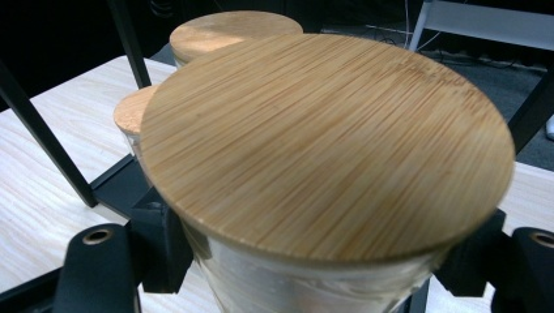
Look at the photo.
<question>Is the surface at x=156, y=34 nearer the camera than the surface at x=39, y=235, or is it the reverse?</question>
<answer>It looks like the surface at x=39, y=235 is nearer.</answer>
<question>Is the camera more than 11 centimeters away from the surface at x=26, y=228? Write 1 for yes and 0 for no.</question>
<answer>1</answer>
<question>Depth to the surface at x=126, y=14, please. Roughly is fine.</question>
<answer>I'd say 23 centimeters.</answer>
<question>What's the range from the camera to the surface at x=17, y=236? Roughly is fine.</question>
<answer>Estimated at 25 centimeters.</answer>
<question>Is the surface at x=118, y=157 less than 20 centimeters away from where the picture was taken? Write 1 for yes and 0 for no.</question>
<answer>0</answer>
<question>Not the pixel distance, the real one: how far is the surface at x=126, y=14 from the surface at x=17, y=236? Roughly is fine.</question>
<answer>Approximately 22 centimeters.</answer>
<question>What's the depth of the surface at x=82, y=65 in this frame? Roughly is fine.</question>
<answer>Estimated at 107 centimeters.</answer>
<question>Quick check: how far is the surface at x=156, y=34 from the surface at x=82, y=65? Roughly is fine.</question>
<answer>approx 49 centimeters</answer>
